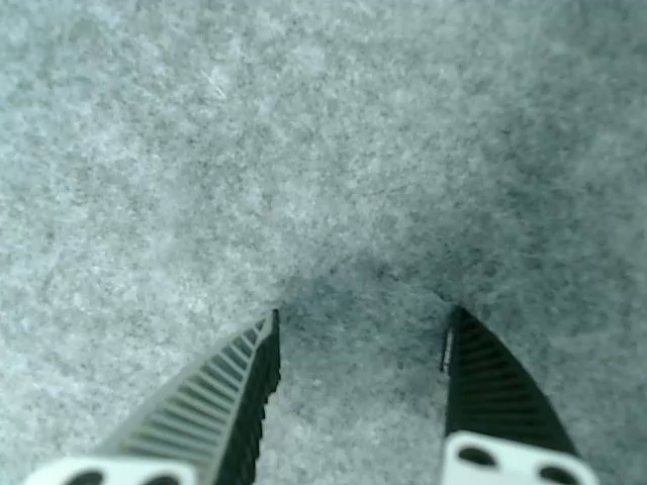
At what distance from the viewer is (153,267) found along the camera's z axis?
0.400ft

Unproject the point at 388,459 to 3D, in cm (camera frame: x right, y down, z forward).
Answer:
(2.2, 6.4, 13.4)

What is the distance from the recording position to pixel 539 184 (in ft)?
0.363

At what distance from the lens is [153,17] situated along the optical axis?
0.106 m

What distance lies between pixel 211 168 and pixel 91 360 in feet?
0.216

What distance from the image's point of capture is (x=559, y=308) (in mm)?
118

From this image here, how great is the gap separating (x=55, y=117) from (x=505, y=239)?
11.5 cm

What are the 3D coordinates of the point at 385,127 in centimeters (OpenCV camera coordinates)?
(1.7, -2.6, 10.9)

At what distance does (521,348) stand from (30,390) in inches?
5.46

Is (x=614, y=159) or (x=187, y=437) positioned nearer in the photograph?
(x=187, y=437)

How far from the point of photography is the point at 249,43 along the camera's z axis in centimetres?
10.6

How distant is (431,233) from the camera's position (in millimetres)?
115

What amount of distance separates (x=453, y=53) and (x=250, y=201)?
59 mm

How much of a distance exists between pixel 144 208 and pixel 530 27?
0.330ft

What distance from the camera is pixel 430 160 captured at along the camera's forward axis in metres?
0.111

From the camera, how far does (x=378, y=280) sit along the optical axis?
0.391 feet

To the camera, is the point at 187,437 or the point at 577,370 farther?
the point at 577,370

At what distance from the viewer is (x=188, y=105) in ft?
0.364

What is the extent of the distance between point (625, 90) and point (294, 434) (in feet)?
0.399

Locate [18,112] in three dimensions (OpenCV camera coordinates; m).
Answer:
(-0.073, -0.031, 0.114)
